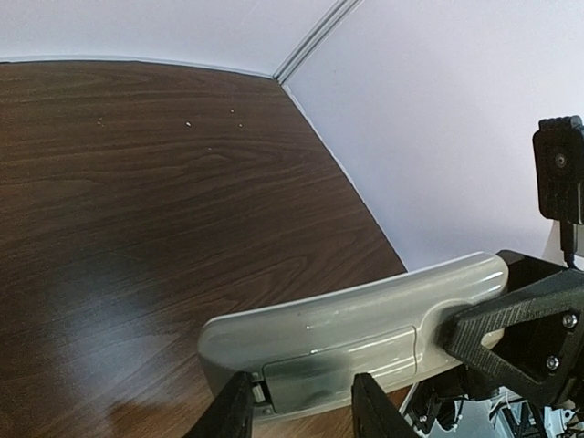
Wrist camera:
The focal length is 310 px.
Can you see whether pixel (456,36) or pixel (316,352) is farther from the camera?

Pixel (456,36).

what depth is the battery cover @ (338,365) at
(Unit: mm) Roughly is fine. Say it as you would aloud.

Ninety-seven millimetres.

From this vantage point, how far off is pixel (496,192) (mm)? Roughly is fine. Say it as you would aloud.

Five hundred eighteen millimetres.

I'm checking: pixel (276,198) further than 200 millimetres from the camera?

Yes.

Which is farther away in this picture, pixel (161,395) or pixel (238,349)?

Pixel (161,395).

